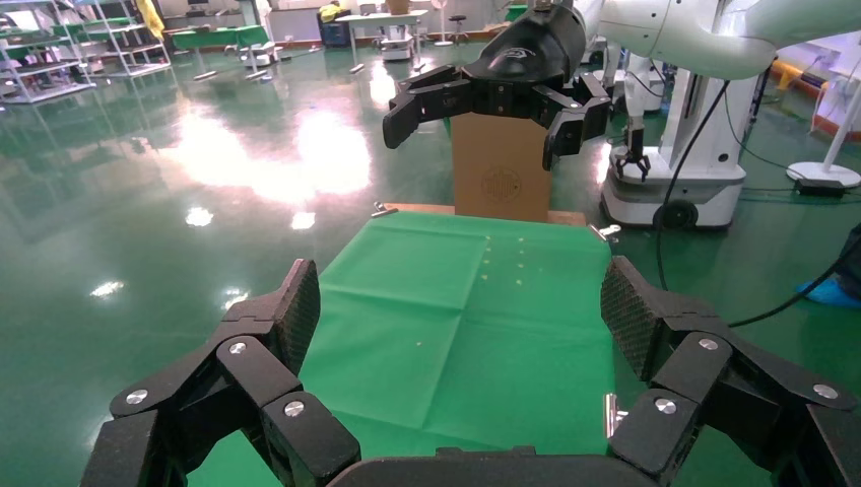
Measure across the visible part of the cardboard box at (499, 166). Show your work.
True size ~ 36.5 cm
Edge pixels: (453, 164), (543, 169)
Size in pixels = sqrt((543 - 453)**2 + (169 - 164)**2) = 90 px
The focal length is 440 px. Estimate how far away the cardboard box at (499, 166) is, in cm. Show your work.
Distance = focal length * true size / size in pixels = 440 * 36.5 / 90 = 178.4 cm
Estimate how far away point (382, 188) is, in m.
2.95
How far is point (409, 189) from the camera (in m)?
2.91
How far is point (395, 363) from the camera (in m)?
0.74
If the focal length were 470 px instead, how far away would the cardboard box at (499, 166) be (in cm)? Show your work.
Distance = focal length * true size / size in pixels = 470 * 36.5 / 90 = 190.6 cm
